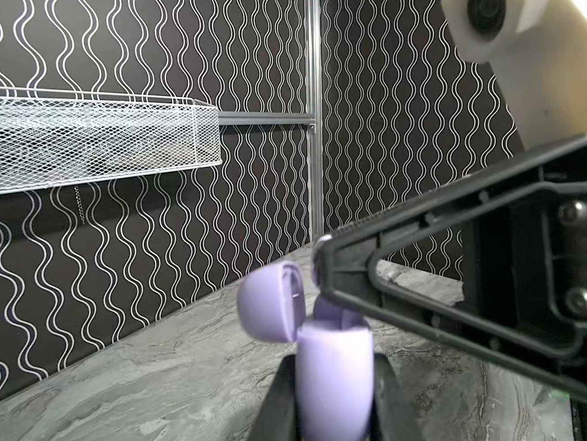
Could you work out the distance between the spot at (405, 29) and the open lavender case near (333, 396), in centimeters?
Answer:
87.4
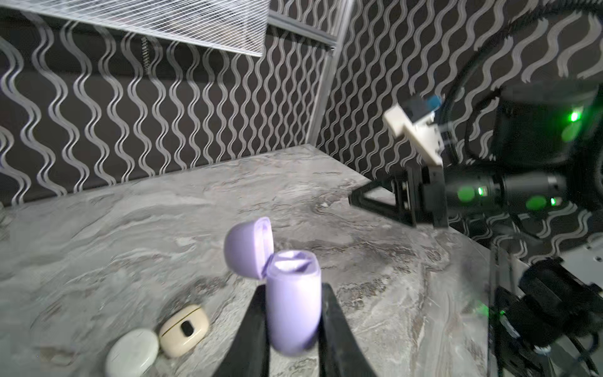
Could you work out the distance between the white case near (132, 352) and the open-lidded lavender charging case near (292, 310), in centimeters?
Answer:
29.8
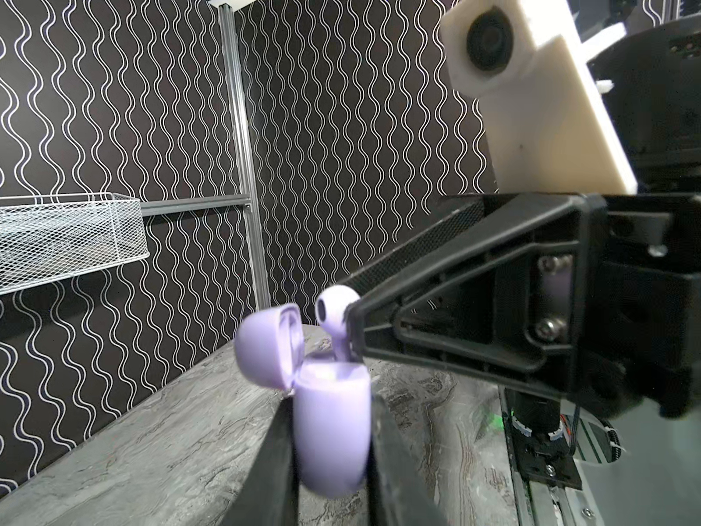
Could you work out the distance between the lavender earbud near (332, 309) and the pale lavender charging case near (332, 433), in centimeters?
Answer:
3.5
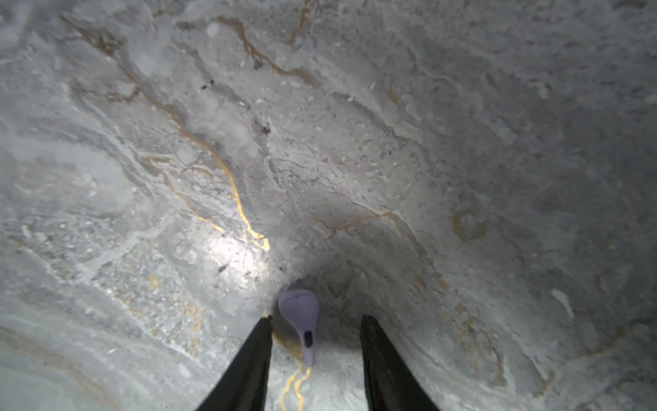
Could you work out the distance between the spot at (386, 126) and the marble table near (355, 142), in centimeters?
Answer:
1.3
